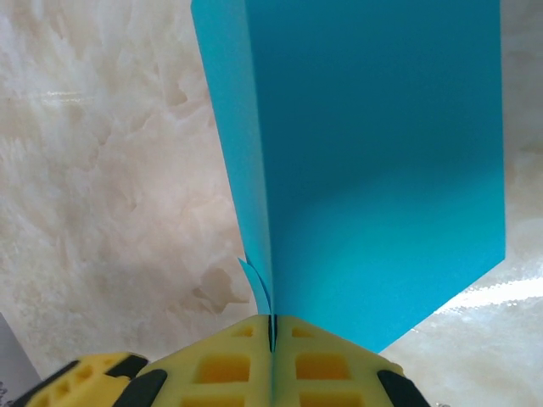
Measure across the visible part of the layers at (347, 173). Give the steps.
Actual size ≈ 10.8 cm
Edges: (228, 177), (504, 170)
Size in the image = √((504 − 228)² + (177 − 170)²) = 276 px
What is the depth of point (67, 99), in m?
0.21
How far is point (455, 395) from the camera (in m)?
0.14
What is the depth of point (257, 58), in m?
0.12
